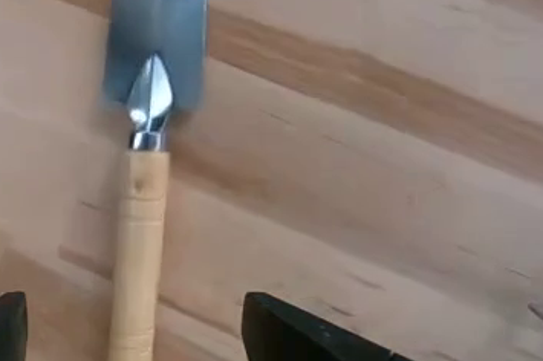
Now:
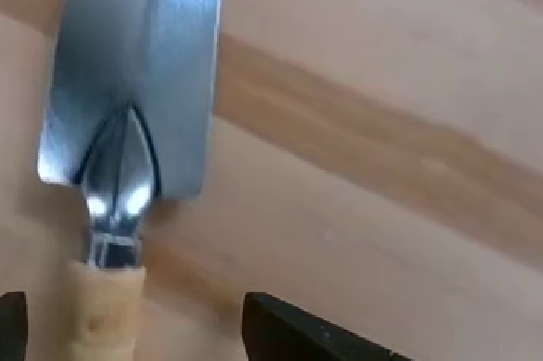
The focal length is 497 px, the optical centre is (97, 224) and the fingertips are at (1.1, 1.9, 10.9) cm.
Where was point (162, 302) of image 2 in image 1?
[187, 182]
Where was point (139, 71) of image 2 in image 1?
[160, 30]
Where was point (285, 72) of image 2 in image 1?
[248, 24]
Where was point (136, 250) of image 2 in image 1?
[162, 139]
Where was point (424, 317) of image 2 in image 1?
[362, 183]
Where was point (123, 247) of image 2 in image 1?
[152, 136]
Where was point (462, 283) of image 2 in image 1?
[384, 156]
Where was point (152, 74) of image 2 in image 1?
[168, 32]
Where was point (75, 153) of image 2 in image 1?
[123, 83]
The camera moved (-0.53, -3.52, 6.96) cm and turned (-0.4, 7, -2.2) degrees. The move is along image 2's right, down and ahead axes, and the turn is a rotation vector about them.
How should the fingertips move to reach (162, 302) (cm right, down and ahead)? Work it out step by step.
Same point in image 1: (187, 182)
Lens distortion: small
Without the rotation = (187, 182) rotated by (0.4, -7, 2.2) degrees = (127, 181)
Shift in y = 181 - 302 = -121 px
Pixels from centre = 181 - 224 = -43 px
Depth = (focal length * move down - pixels from centre * move ahead) / shift = (497 * (-3.52) - (-43) * 6.96) / (-121) = (-1749.44 - (-299.28)) / (-121) = -1450.16 / (-121) = 12.0 cm
Right of the camera = (x - centre x) * depth / focal length = (162 - 97) * 12.0 / 497 = 1.6 cm
Down from the camera = (y - centre y) * depth / focal length = (302 - 224) * 12.0 / 497 = 1.9 cm
From the fingertips = (right, down, depth) - fingertips = (1.6, 1.9, 12.0) - (1.1, 1.9, 10.9) = (0.5, 0.0, 1.1) cm
Is that point where the fingertips would close? maybe
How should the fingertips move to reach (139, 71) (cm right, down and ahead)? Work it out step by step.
Same point in image 1: (160, 30)
Lens distortion: small
Without the rotation = (160, 30) rotated by (0.4, -7, 2.2) degrees = (106, 29)
Shift in y = 29 - 71 = -42 px
Pixels from centre = 29 - 224 = -195 px
Depth = (focal length * move down - pixels from centre * move ahead) / shift = (497 * (-3.52) - (-195) * 6.96) / (-42) = (-1749.44 - (-1357.2)) / (-42) = -392.24 / (-42) = 9.3 cm
Right of the camera = (x - centre x) * depth / focal length = (139 - 97) * 9.3 / 497 = 0.8 cm
Down from the camera = (y - centre y) * depth / focal length = (71 - 224) * 9.3 / 497 = -2.9 cm
From the fingertips = (right, down, depth) - fingertips = (0.8, -2.9, 9.3) - (1.1, 1.9, 10.9) = (-0.3, -4.8, -1.6) cm
Is that point where the fingertips would close? no
